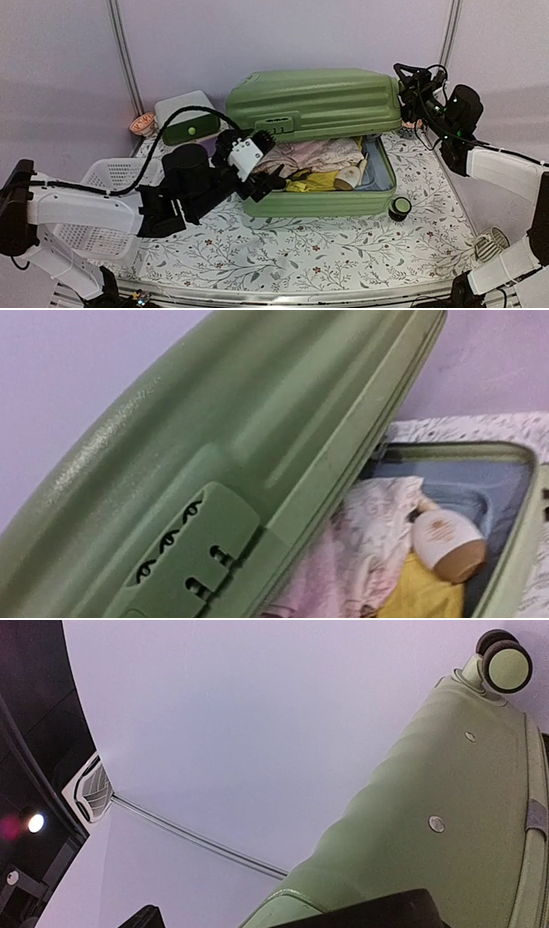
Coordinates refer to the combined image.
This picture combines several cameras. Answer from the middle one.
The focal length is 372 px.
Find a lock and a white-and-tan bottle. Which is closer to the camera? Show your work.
Lock: pixel (183, 566), depth: about 14.8 cm
White-and-tan bottle: pixel (447, 542), depth: about 30.2 cm
Depths: 14.8 < 30.2
Closer to the camera: lock
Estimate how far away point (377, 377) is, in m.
0.204
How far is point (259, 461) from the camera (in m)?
0.175
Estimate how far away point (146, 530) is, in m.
0.155
